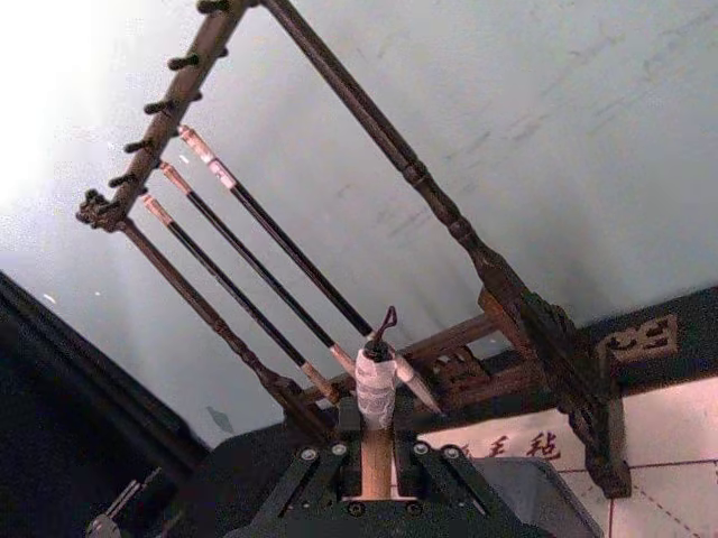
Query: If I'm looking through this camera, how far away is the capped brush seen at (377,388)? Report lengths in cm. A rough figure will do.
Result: About 14 centimeters
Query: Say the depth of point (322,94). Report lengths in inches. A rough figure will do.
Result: About 14 inches
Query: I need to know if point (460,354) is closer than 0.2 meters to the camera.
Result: No
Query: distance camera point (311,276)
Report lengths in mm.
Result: About 297 millimeters
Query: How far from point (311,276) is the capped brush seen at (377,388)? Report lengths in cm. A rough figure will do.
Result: About 16 centimeters
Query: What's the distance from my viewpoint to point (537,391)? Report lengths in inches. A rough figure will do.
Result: About 14 inches
